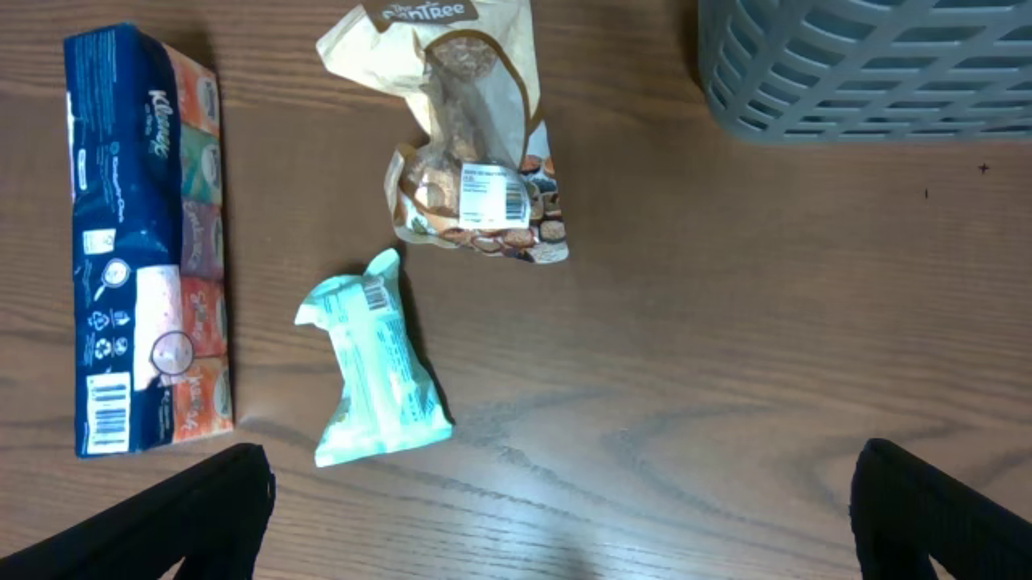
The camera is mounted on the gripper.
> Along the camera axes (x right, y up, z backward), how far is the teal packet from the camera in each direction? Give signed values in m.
(-0.089, -0.045, -0.321)
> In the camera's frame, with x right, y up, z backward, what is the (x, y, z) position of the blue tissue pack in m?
(-0.231, 0.029, -0.316)
